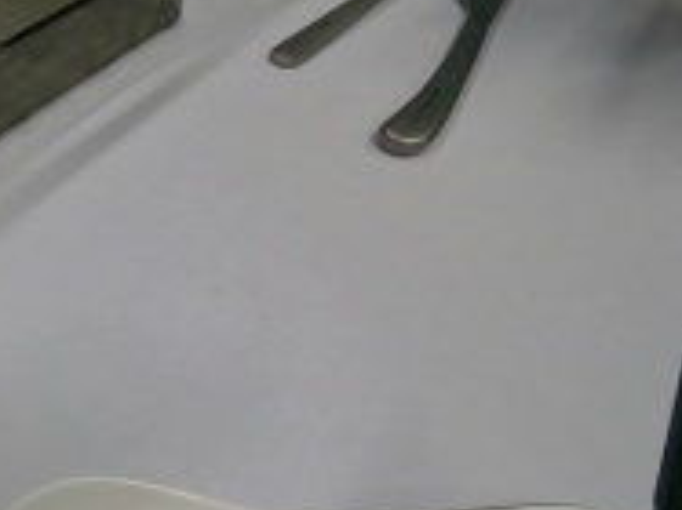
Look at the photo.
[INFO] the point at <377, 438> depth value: 8 inches.
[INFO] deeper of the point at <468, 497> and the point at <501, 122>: The point at <501, 122>.
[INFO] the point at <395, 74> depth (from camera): 13 inches.
